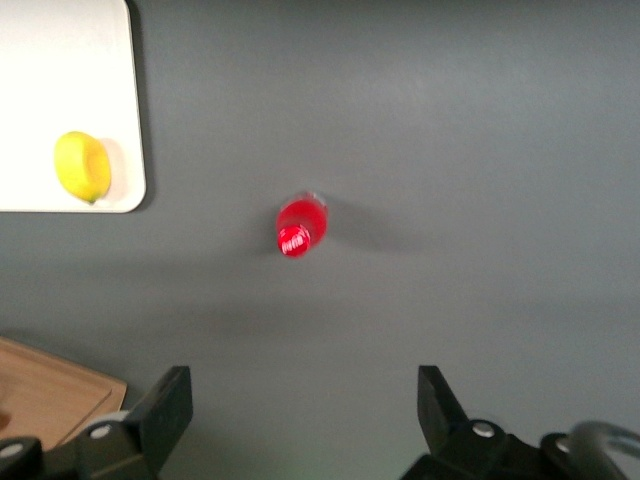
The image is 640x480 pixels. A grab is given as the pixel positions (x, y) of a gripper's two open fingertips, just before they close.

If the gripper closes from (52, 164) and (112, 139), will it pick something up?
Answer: Yes

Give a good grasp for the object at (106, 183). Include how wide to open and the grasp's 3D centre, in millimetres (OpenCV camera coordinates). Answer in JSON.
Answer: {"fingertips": [[52, 161], [119, 160]], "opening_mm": 84, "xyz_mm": [-291, -98, 467]}

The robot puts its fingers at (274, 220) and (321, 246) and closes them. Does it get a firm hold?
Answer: Yes

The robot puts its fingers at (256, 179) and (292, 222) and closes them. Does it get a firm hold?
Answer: No

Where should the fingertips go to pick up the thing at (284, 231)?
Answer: [[281, 199], [320, 265]]

